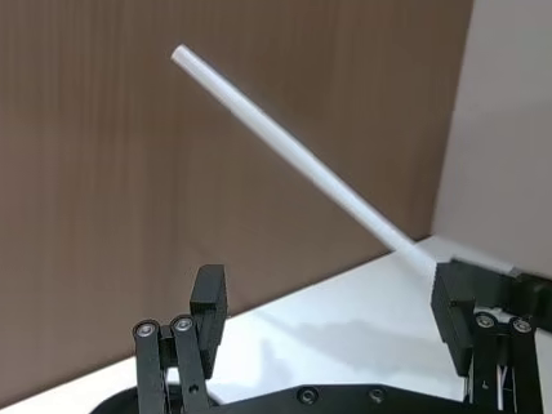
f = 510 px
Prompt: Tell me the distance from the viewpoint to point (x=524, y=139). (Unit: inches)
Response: 23.9 inches

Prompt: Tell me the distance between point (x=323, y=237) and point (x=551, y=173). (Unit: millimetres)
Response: 289 millimetres

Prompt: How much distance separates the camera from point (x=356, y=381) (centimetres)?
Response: 42.4 centimetres

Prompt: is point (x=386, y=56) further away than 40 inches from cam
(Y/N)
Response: N

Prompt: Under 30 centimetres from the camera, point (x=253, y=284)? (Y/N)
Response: N

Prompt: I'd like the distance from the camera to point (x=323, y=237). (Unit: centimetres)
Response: 58.9 centimetres

